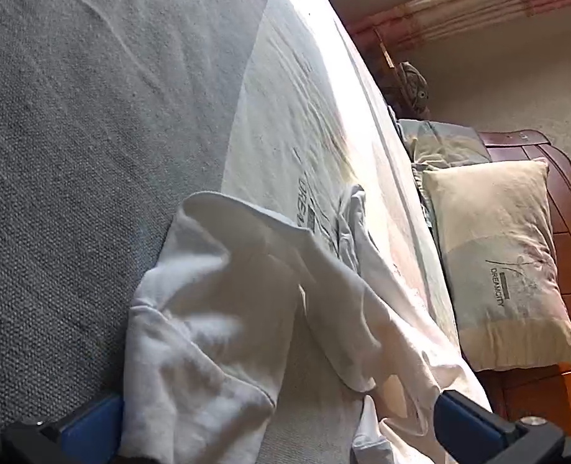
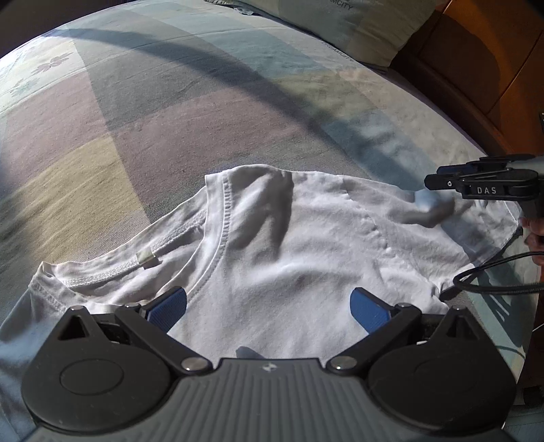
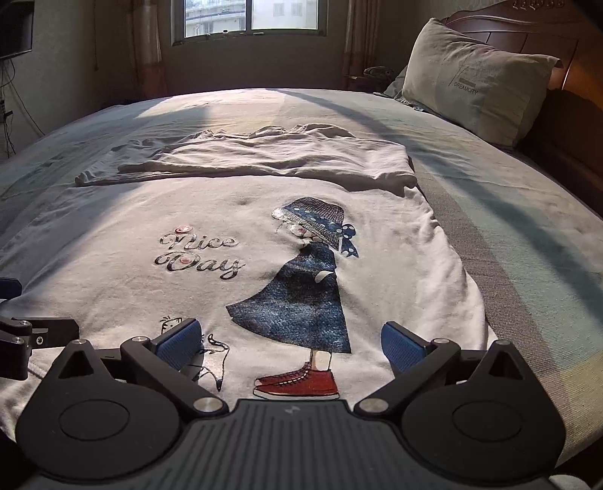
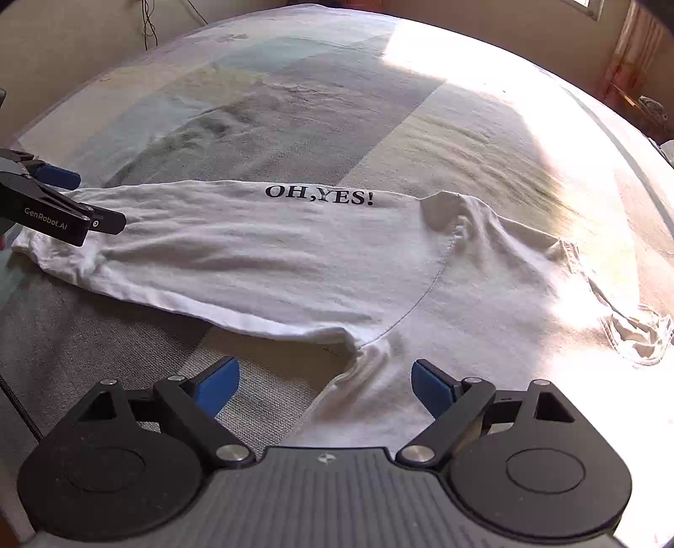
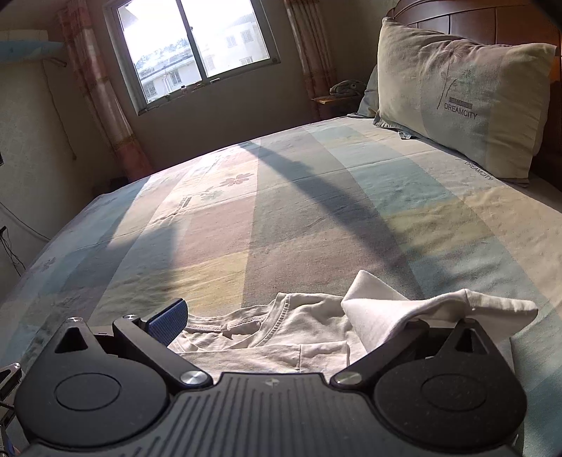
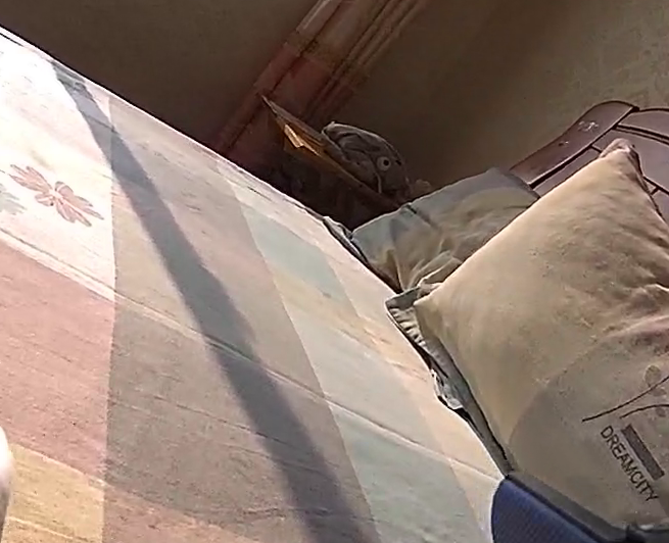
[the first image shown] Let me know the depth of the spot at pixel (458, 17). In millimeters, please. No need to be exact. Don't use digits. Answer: Two thousand two hundred thirteen millimetres.
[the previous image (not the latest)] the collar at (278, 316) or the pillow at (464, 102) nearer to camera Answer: The collar.
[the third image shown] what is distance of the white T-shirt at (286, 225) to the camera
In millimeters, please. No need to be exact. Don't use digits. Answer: Two hundred twenty-six millimetres.
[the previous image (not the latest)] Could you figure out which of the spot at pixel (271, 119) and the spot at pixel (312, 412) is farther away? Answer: The spot at pixel (271, 119).
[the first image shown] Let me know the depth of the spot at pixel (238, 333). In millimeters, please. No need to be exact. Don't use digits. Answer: One hundred ninety-one millimetres.
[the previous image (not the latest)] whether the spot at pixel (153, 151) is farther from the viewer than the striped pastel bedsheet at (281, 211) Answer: Yep.
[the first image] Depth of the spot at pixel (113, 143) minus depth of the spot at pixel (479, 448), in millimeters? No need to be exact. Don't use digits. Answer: Eighty-nine millimetres.
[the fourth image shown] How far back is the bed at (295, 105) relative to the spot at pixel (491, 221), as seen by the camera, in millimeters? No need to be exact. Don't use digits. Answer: One hundred seven millimetres.
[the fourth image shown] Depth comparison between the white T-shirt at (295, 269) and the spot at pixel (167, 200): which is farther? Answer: The spot at pixel (167, 200).
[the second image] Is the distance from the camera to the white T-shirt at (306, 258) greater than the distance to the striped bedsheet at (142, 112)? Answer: Nope.
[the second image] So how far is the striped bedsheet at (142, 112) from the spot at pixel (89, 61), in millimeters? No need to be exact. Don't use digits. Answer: Two hundred seventy-three millimetres.
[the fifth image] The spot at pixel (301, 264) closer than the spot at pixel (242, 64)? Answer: Yep.
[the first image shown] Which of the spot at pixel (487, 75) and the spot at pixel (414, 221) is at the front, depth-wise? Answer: The spot at pixel (414, 221).
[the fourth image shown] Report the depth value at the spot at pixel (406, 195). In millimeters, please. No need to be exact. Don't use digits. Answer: Two hundred sixty-three millimetres.
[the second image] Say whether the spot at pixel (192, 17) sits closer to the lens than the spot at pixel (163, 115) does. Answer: Nope.
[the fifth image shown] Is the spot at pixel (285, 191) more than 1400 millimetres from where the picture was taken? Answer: Nope.
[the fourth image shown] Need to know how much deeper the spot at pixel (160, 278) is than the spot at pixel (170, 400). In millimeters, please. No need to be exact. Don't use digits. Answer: One hundred thirty-eight millimetres.
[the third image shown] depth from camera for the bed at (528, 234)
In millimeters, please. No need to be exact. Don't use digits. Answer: Two hundred thirty-five millimetres.
